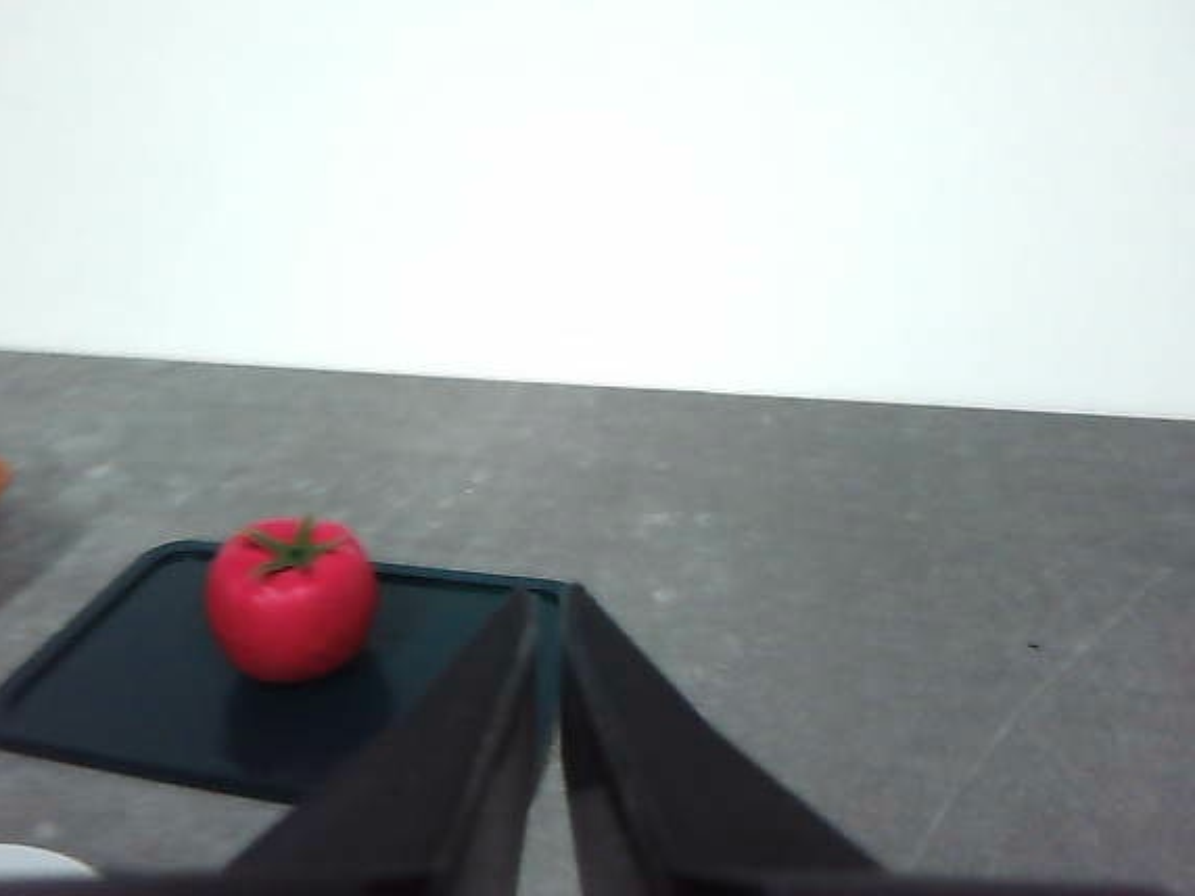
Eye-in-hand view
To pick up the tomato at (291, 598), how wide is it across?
The tomato at (291, 598): about 7.9 centimeters.
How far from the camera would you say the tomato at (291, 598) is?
Somewhere near 43.2 centimeters.
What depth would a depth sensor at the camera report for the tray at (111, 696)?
It's roughly 45.5 centimeters from the lens.
